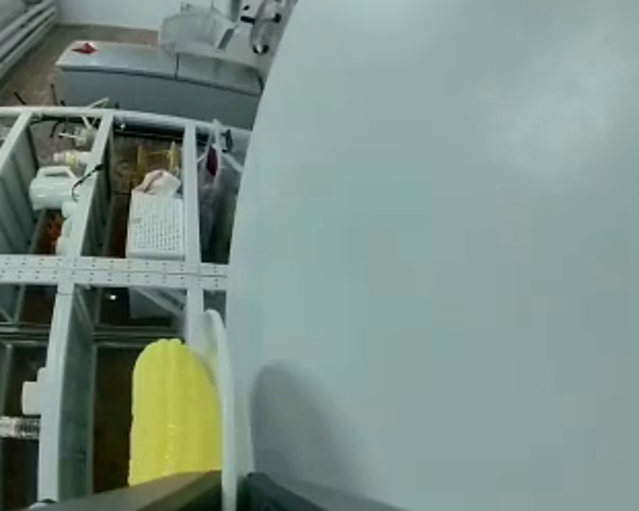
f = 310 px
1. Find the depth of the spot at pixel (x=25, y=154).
around 110.9 cm
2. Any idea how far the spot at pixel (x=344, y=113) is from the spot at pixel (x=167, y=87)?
around 232.7 cm
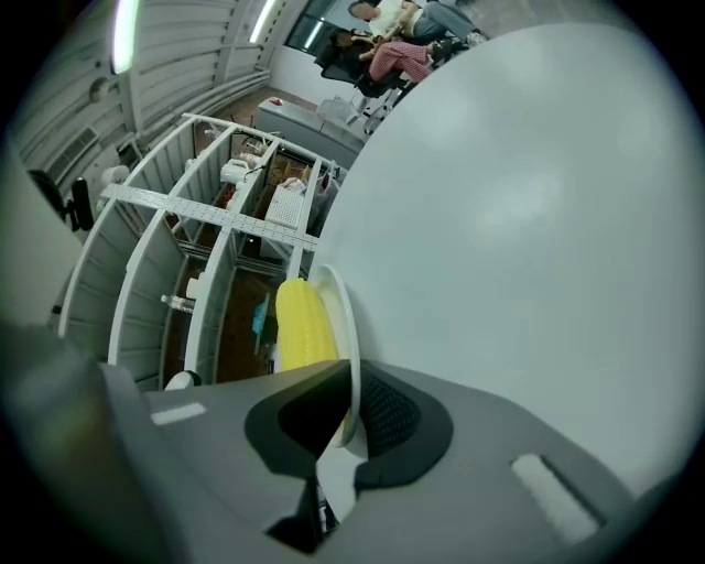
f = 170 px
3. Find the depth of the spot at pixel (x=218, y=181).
around 115.8 cm
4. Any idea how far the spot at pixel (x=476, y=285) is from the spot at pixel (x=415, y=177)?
around 9.0 cm
